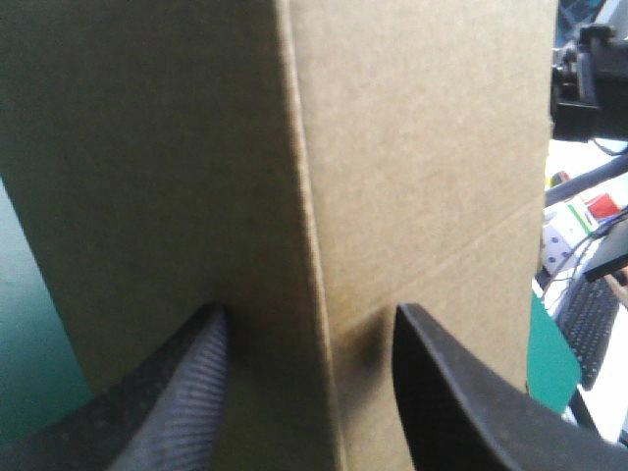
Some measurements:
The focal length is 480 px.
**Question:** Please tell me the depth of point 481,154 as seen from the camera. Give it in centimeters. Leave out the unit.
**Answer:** 15.1

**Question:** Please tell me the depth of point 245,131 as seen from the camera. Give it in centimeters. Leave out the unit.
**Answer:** 9.4

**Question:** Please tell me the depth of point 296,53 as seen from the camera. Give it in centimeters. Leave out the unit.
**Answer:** 8.5

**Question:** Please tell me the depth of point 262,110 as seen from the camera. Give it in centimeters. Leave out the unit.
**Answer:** 8.9

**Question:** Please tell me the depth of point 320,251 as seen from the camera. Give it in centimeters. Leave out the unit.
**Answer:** 9.9

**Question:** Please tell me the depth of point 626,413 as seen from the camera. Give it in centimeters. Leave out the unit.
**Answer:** 101.7

